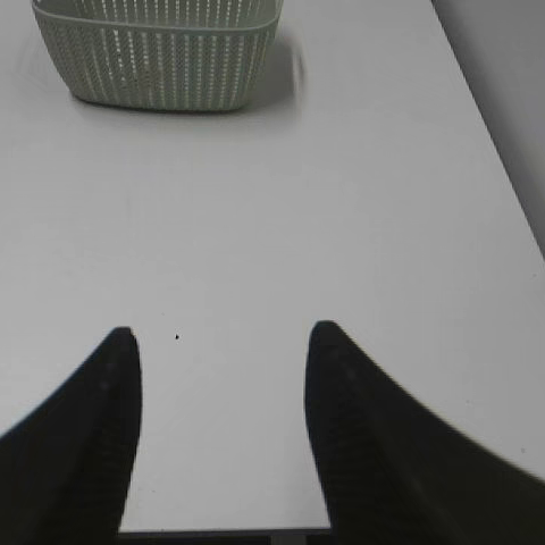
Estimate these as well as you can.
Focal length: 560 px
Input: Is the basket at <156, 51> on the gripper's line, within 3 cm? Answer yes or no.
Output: no
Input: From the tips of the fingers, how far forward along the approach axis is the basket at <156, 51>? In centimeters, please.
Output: 37.7 cm or so.
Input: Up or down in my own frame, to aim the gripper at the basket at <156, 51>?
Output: The gripper should go up.
